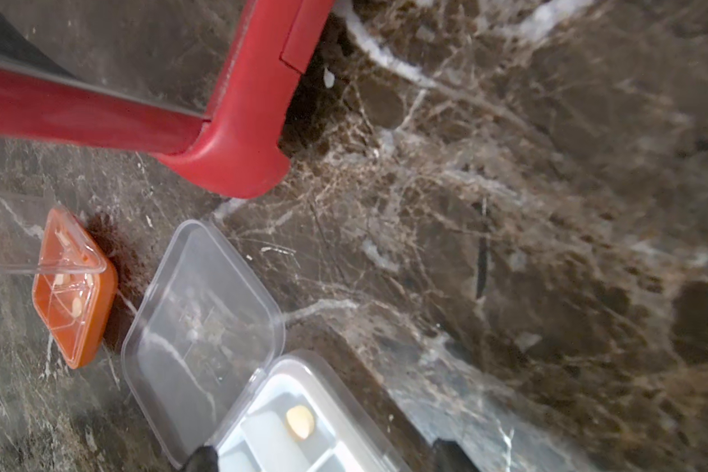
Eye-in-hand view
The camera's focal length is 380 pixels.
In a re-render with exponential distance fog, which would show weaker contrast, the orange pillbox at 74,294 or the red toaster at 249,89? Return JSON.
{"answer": "the orange pillbox"}
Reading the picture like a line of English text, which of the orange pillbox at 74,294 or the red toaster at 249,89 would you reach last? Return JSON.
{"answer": "the red toaster"}
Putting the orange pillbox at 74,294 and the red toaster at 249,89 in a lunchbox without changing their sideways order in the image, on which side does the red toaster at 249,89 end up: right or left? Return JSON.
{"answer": "right"}
